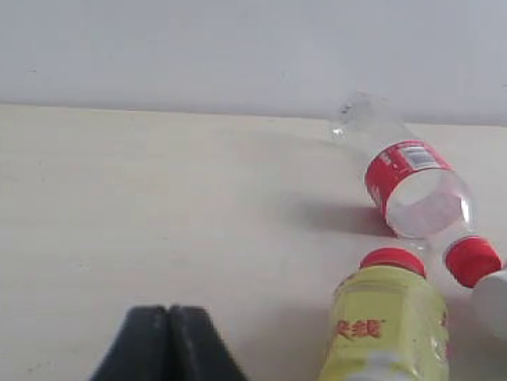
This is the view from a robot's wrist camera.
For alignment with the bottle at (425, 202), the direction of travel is right.
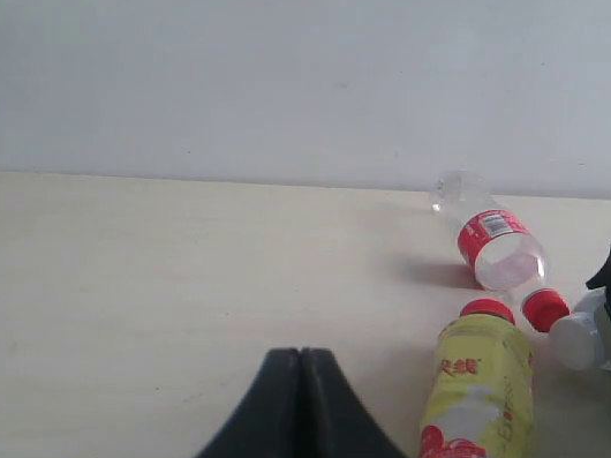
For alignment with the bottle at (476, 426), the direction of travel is right.
